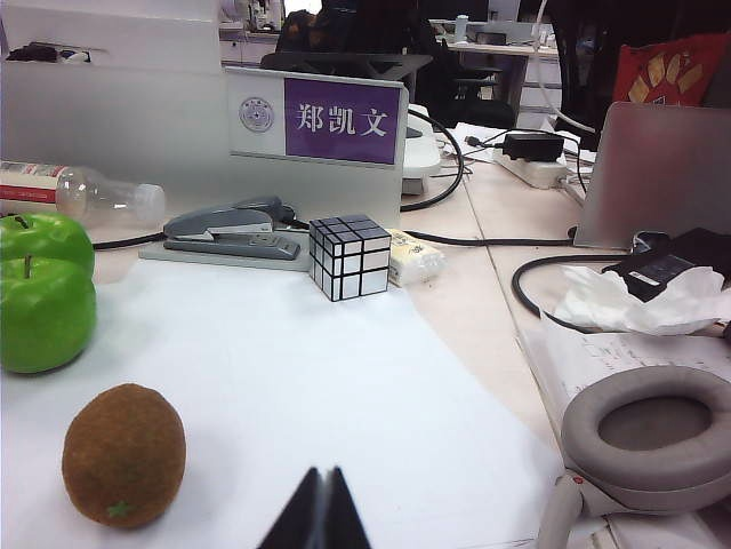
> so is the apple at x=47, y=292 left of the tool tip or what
Yes.
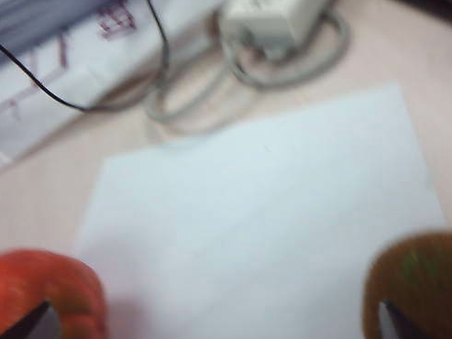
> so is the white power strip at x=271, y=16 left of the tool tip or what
No.
